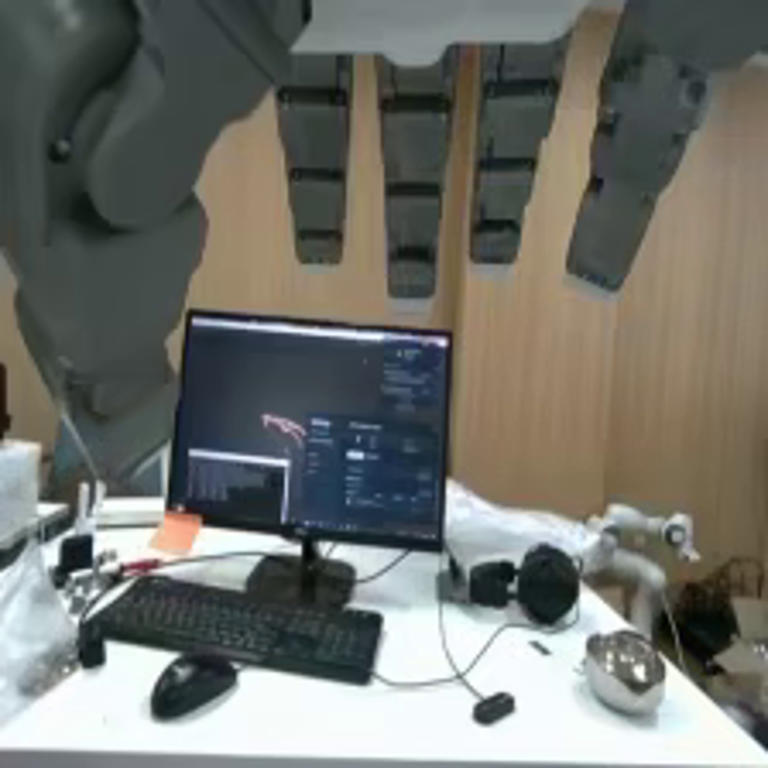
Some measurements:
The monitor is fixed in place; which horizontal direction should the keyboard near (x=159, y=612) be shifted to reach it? Right.
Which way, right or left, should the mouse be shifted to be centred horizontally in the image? Right.
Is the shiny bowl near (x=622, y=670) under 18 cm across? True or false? True.
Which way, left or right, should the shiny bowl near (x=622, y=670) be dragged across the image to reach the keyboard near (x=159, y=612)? Left.
